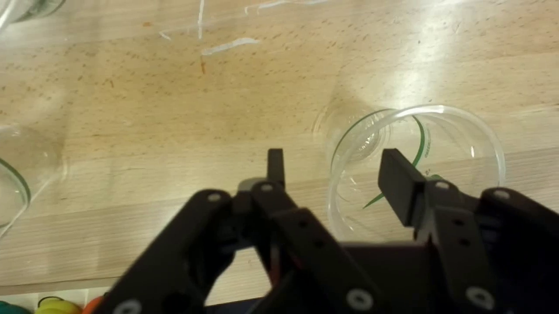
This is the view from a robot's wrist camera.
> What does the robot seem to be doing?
It seems to be reaching to grip the rim of a clear cup on a wooden table.
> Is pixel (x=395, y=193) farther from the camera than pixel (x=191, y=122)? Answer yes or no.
no
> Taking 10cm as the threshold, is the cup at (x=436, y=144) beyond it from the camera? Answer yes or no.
yes
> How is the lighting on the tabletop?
The tabletop is brightly lit, with glare near the top of the photo.
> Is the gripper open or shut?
Open
